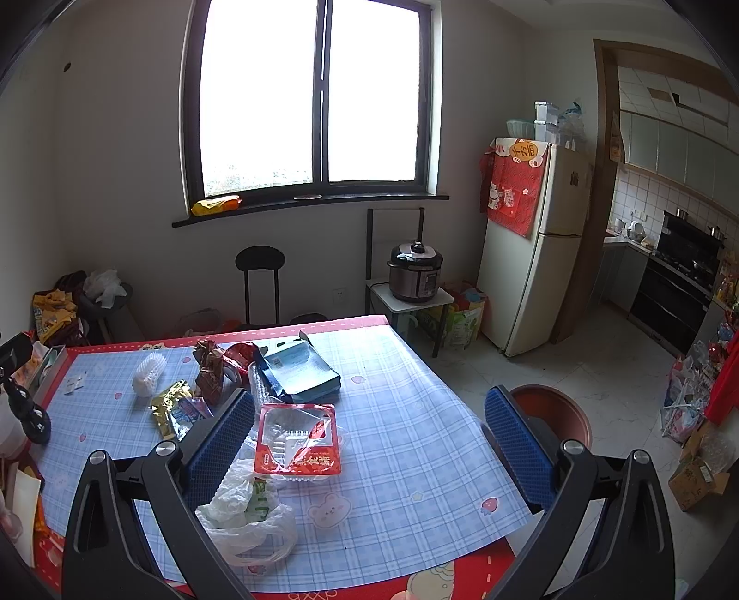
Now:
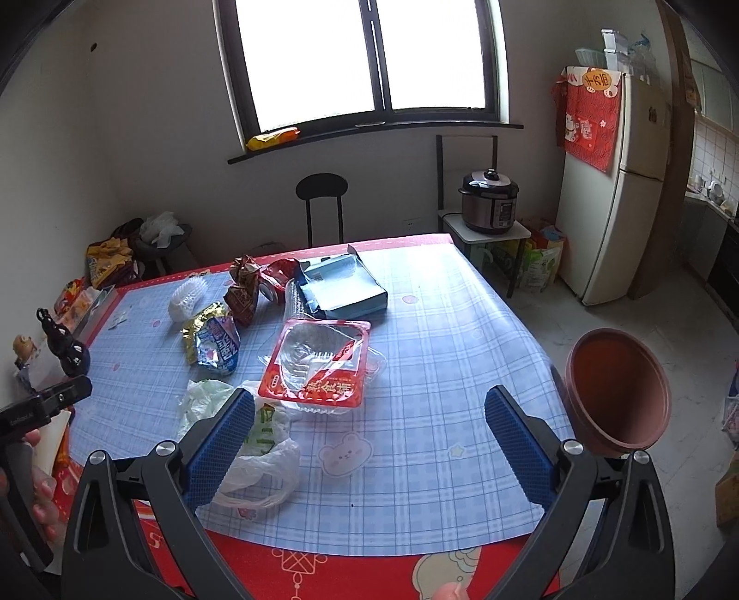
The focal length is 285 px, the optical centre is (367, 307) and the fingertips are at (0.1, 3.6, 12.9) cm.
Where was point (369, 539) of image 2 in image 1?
[366, 570]
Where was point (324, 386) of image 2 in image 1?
[309, 460]
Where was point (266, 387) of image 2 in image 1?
[260, 465]
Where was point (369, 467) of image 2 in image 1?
[352, 517]
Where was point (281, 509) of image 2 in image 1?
[287, 561]
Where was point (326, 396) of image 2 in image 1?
[312, 468]
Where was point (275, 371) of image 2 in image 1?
[264, 451]
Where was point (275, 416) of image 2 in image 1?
[266, 487]
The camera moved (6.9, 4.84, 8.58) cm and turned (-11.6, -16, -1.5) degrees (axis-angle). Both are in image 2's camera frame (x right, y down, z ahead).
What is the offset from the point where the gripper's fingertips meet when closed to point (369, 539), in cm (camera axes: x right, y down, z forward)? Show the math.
In image 1: (366, 570)
Lens distortion: too large to triangulate
Depth ≈ 23.3 cm
Right of the camera ≈ 0.2 cm
Down from the camera ≈ 25.3 cm
From the fingertips = (right, down, depth) - fingertips = (0.2, 25.3, 23.3) - (0.1, 3.6, 12.9) = (0.1, 21.7, 10.4) cm
Between the fingers? no
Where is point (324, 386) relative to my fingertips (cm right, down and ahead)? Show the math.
In image 1: (309, 460)
Lens distortion: too large to triangulate
Depth ≈ 31.9 cm
Right of the camera ≈ -5.1 cm
Down from the camera ≈ 9.3 cm
From the fingertips = (right, down, depth) - fingertips = (-5.1, 9.3, 31.9) - (0.1, 3.6, 12.9) = (-5.2, 5.7, 19.0) cm
Between the fingers? no
